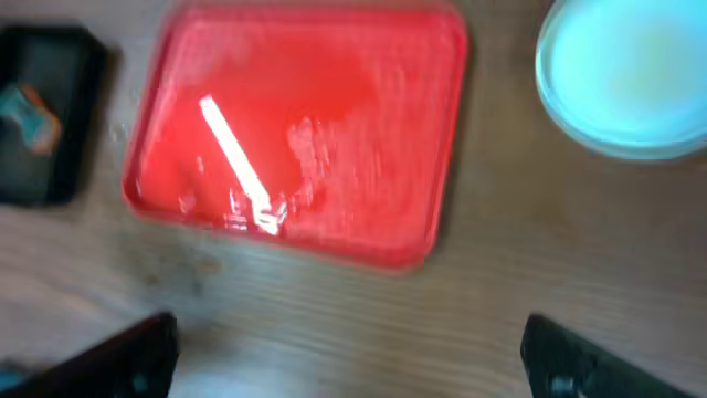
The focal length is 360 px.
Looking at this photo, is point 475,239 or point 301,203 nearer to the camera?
point 475,239

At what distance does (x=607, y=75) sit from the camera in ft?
1.20

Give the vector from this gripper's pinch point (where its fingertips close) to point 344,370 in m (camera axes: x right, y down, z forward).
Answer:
(-0.006, 0.152, 0.289)

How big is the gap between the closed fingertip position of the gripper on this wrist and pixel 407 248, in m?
0.30

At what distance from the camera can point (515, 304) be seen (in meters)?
0.36

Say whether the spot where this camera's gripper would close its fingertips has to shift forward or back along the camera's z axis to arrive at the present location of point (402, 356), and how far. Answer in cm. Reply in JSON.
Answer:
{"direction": "forward", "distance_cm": 27.9}

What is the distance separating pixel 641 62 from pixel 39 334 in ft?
2.60

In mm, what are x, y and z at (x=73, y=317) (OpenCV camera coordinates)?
(-368, 160, 471)

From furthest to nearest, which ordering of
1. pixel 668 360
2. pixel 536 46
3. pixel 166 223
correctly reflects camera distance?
pixel 166 223, pixel 536 46, pixel 668 360

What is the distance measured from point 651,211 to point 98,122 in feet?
2.25

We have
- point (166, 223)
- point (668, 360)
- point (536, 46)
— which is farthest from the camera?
point (166, 223)

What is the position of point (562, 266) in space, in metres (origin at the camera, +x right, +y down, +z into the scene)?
(0.211, 0.069, 0.353)

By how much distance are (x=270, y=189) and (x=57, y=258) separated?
0.33 metres

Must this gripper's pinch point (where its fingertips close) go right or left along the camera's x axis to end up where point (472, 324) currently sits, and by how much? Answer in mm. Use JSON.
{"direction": "right", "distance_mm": 124}

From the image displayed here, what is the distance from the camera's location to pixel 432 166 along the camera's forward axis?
1.294 feet

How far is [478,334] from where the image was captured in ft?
1.18

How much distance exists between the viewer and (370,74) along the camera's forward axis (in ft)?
1.40

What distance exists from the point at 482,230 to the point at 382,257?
0.11m

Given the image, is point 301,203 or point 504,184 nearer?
point 504,184

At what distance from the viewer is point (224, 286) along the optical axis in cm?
43.0

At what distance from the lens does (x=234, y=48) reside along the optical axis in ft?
1.56

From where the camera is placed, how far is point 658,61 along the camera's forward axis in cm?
35.5

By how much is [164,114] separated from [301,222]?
0.25 m

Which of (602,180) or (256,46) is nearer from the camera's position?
(602,180)

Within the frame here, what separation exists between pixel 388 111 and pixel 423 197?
0.11 m

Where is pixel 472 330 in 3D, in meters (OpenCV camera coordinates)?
(0.124, 0.134, 0.363)

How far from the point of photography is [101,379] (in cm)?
6.6
